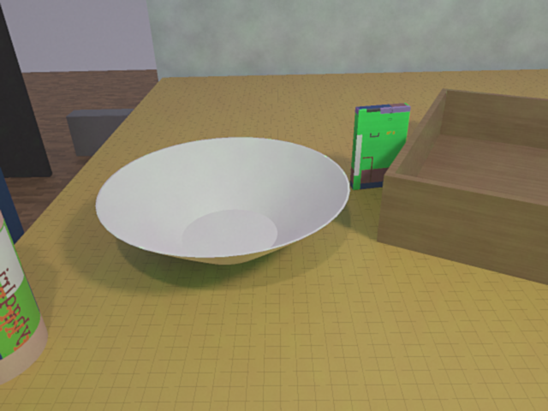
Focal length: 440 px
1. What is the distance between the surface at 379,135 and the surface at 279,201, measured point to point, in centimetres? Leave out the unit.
10.3
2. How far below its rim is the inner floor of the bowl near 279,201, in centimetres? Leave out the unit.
4.3
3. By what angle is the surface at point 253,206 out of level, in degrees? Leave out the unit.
39
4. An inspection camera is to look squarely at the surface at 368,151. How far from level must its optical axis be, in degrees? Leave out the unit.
0
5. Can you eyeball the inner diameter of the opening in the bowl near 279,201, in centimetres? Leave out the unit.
17.1
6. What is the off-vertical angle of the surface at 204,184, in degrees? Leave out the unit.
49
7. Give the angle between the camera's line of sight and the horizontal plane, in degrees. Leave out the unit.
30
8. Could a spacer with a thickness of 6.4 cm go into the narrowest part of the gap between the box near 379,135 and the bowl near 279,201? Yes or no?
no
